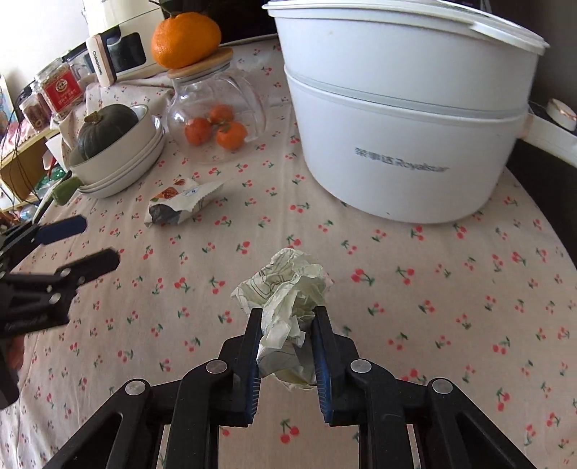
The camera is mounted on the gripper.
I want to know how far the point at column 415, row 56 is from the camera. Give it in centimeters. 9.5 cm
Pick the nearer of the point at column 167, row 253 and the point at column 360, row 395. the point at column 360, row 395
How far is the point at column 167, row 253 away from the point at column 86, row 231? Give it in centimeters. 19.0 cm
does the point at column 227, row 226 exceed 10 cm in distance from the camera yes
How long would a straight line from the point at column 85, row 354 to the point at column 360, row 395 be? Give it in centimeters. 26.1 cm
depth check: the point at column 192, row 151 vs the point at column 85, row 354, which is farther the point at column 192, row 151
